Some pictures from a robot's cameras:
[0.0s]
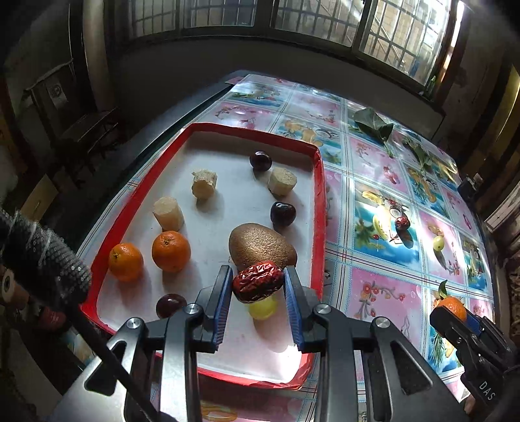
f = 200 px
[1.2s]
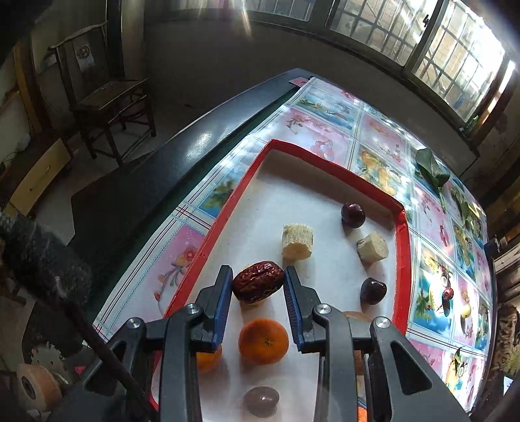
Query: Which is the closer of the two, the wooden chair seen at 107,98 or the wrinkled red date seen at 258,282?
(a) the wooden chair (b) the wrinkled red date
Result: b
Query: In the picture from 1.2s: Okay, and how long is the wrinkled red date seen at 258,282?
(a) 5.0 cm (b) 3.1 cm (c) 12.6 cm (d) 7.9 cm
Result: b
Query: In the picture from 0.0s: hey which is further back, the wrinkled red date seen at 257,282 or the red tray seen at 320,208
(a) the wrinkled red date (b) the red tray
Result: b
